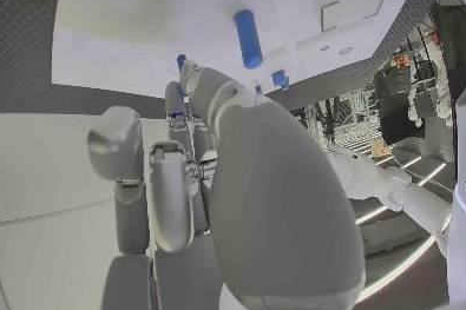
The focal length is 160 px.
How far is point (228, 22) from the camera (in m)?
0.136
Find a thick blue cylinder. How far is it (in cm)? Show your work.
Pixel: (244, 22)
Edges: (242, 11), (254, 68)
Span in the image = √((254 - 242)² + (68 - 11)²) = 58 px
Physical span ≈ 4.3 cm
Distance = focal length · physical span / span in the image = 160 · 4.3 / 58 = 11.9 cm
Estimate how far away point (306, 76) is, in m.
0.305
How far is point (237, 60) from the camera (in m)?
0.208
